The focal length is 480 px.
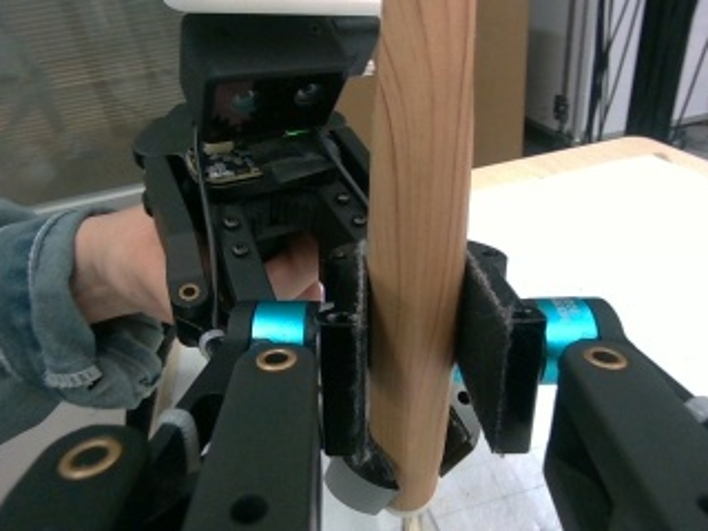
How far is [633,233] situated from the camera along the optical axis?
40.1 cm

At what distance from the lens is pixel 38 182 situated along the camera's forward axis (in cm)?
239.5

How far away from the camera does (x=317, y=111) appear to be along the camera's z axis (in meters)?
0.155

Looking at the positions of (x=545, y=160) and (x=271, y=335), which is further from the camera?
(x=545, y=160)

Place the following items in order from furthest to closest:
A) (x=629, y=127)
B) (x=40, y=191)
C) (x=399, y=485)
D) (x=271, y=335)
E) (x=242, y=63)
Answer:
(x=40, y=191) → (x=629, y=127) → (x=242, y=63) → (x=399, y=485) → (x=271, y=335)

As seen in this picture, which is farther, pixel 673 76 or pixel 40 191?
pixel 40 191

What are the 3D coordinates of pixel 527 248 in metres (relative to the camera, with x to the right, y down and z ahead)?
(0.147, -0.014, 0.404)

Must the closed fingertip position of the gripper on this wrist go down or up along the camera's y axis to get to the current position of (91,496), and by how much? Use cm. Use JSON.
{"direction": "down", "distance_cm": 1.7}

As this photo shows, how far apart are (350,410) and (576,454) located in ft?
0.110

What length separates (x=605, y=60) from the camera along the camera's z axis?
1.129 m

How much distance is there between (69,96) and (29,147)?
0.322 m

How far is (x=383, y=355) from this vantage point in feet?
0.290

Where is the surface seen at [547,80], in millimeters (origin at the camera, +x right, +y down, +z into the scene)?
(827, -790, 2032)

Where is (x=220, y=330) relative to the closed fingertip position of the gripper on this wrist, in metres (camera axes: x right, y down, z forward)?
(-0.046, 0.011, 0.015)

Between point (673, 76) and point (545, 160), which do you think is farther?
point (673, 76)

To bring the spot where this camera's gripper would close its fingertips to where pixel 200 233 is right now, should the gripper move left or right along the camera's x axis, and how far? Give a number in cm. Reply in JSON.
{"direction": "left", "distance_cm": 5.5}

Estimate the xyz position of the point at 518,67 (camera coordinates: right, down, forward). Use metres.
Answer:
(0.610, -0.734, 1.763)

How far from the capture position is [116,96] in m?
2.297

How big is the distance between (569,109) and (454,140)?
7.027 feet

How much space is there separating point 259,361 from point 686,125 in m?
2.555

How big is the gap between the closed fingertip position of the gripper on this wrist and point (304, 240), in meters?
0.072

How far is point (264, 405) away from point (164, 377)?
0.305m

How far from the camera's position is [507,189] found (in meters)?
0.507

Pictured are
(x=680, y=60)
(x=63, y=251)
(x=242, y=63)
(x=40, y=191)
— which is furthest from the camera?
(x=40, y=191)

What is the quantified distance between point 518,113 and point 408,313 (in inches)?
77.73

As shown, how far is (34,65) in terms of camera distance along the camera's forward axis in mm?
2163

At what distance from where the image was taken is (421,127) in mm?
75
